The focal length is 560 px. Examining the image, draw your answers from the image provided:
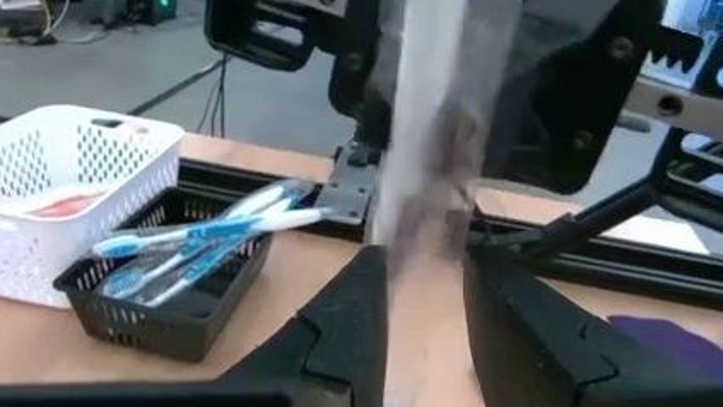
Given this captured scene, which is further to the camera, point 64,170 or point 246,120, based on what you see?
point 246,120

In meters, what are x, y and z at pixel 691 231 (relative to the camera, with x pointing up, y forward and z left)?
(-0.033, 0.649, -0.391)

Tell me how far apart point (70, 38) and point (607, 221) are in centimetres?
434.6

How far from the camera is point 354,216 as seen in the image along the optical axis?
54.7cm

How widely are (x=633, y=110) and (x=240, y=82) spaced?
3452 millimetres

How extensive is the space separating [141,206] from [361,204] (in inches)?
8.30

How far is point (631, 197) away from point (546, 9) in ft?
1.36

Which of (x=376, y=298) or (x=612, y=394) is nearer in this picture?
(x=612, y=394)

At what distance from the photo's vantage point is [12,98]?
114.42 inches

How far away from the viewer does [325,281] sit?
49.1 centimetres

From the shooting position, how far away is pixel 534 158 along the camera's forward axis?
14.1 centimetres

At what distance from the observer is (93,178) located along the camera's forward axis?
1.844 ft

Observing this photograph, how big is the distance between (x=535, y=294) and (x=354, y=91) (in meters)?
0.09

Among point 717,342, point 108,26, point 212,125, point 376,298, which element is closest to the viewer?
point 376,298

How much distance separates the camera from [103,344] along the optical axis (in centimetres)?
39.7

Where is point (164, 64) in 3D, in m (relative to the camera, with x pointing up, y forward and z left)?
(0.940, 3.690, 1.323)

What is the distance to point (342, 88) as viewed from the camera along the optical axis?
157mm

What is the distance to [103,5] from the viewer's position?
4271mm

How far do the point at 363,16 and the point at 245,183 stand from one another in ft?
1.54

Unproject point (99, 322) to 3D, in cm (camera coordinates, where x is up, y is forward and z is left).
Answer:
(-8.0, 38.4, 17.8)

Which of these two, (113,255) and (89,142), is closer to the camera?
(113,255)

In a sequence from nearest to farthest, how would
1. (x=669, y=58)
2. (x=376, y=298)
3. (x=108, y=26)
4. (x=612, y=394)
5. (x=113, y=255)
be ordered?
1. (x=612, y=394)
2. (x=376, y=298)
3. (x=669, y=58)
4. (x=113, y=255)
5. (x=108, y=26)

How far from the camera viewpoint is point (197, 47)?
159.94 inches
